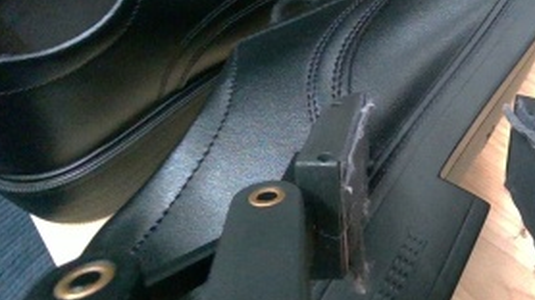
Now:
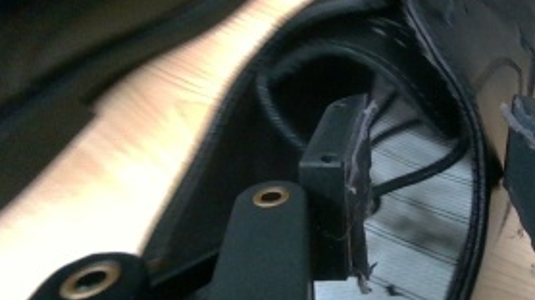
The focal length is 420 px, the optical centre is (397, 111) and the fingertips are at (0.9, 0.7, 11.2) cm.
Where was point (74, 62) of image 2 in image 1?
[222, 65]
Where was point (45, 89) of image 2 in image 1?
[186, 88]
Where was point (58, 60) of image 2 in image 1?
[211, 62]
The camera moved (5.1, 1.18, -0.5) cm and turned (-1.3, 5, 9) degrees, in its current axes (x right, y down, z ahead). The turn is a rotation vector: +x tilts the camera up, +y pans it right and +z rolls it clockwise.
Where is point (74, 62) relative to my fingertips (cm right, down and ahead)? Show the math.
Match in image 1: (222, 65)
Lens distortion: small
Without the rotation = (222, 65) rotated by (1.3, -5, -9) degrees = (171, 85)
Disparity in x = 171 - 74 = 97 px
Pixels from centre = 171 - 397 = -226 px
Depth = (focal length * move right - pixels from centre * move ahead) / disparity = (420 * 5.1 - (-226) * (-0.5)) / 97 = (2142 - 113) / 97 = 2029 / 97 = 20.9 cm
Right of the camera: about -16.3 cm
Down from the camera: about -2.4 cm
Offset = (right, down, depth) - fingertips = (-16.3, -2.4, 20.9) - (0.9, 0.7, 11.2) = (-17.2, -3.1, 9.7) cm
Between the fingers? no
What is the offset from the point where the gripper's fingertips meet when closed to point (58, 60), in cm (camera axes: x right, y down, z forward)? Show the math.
Match in image 1: (211, 62)
Lens distortion: small
Without the rotation = (211, 62) rotated by (1.3, -5, -9) degrees = (158, 84)
Disparity in x = 158 - 58 = 100 px
Pixels from centre = 158 - 397 = -239 px
Depth = (focal length * move right - pixels from centre * move ahead) / disparity = (420 * 5.1 - (-239) * (-0.5)) / 100 = (2142 - 119.5) / 100 = 2022.5 / 100 = 20.2 cm
Right of the camera: about -16.5 cm
Down from the camera: about -2.5 cm
Offset = (right, down, depth) - fingertips = (-16.5, -2.5, 20.2) - (0.9, 0.7, 11.2) = (-17.4, -3.2, 9.0) cm
Between the fingers? no
